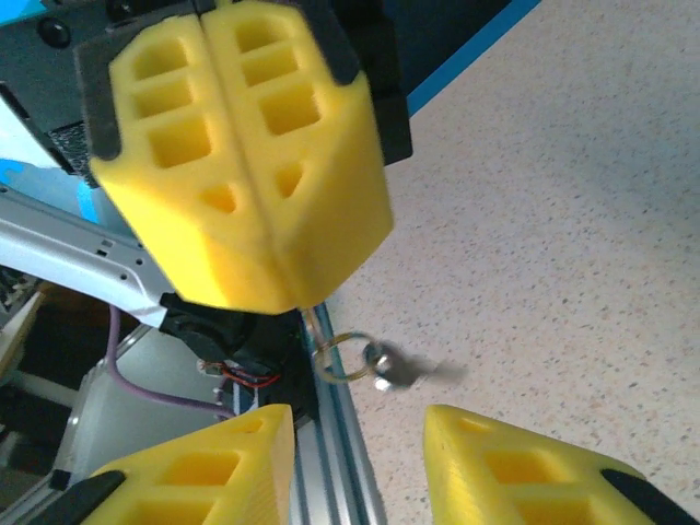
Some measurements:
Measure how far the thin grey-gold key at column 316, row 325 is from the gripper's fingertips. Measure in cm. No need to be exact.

37

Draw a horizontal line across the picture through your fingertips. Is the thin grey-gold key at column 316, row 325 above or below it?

above

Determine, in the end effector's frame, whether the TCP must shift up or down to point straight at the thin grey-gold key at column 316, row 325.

down

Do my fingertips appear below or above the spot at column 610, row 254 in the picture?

below

